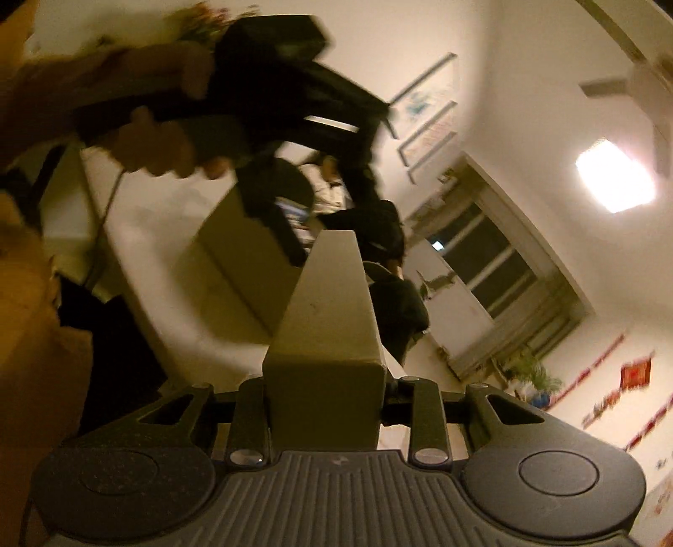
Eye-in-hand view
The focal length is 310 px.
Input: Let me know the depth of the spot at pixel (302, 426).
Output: Approximately 9 centimetres.
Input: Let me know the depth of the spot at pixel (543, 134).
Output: Approximately 222 centimetres.
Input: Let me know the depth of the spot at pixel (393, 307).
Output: Approximately 114 centimetres.
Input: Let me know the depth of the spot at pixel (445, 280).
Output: Approximately 459 centimetres.
